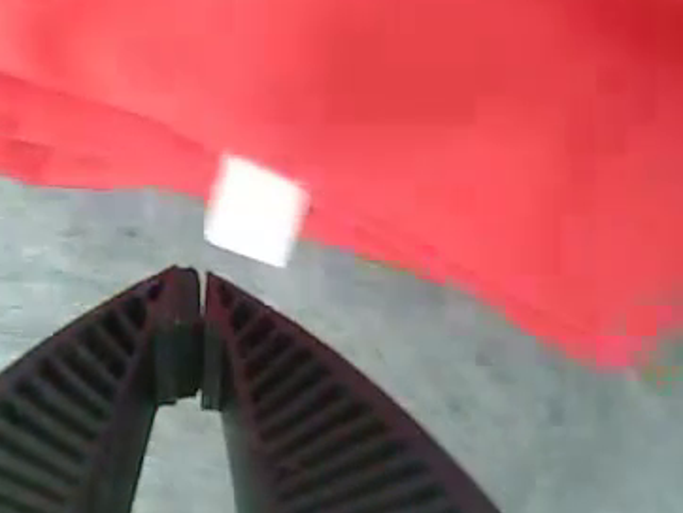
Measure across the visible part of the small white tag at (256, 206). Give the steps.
Actual size ≈ 1.8 cm
Endpoints: (240, 253), (269, 171)
Size in pixels = √((269 − 240)² + (253 − 171)²) = 87 px
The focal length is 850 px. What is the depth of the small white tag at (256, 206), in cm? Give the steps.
Distance = focal length × actual size / size in pixels = 850 × 1.8 / 87 = 17.6 cm
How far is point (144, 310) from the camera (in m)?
0.124
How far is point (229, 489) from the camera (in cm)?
20.9
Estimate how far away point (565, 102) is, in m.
0.172
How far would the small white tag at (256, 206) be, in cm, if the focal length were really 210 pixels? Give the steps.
Distance = focal length × actual size / size in pixels = 210 × 1.8 / 87 = 4.3 cm
